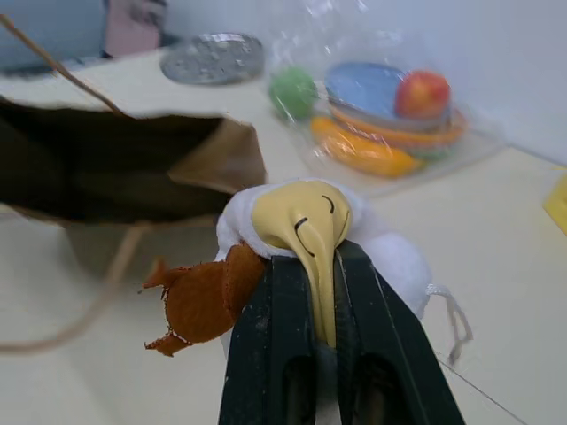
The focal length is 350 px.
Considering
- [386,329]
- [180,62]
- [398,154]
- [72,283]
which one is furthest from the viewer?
[180,62]

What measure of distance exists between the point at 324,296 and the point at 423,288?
0.149 feet

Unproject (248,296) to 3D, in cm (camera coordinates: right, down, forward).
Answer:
(-0.7, 2.0, 8.2)

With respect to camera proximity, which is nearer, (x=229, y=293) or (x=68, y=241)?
(x=229, y=293)

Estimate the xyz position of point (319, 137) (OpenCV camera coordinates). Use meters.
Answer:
(0.054, -0.101, 0.470)

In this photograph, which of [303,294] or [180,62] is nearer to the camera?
[303,294]

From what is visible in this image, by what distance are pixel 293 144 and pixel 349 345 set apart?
1.404ft

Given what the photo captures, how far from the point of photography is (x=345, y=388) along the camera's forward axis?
6.3cm

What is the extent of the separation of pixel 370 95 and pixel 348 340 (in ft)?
1.49

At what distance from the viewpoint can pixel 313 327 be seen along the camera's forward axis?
0.06 m

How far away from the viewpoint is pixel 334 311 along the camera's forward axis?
0.07m

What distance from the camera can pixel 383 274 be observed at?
0.320ft

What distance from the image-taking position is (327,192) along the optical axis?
0.301 feet

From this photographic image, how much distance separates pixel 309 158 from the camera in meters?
0.45

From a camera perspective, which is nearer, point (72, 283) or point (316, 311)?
point (316, 311)

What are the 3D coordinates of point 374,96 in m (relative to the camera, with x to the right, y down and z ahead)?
(0.127, -0.155, 0.465)

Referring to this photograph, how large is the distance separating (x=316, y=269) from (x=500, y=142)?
1.740 feet

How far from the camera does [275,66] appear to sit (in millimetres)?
555

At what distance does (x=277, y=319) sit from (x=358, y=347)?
0.58 inches

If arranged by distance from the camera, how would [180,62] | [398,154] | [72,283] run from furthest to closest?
[180,62] > [398,154] > [72,283]

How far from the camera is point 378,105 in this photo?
0.45 metres

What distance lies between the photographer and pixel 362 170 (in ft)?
1.44

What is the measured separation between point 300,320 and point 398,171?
402 mm
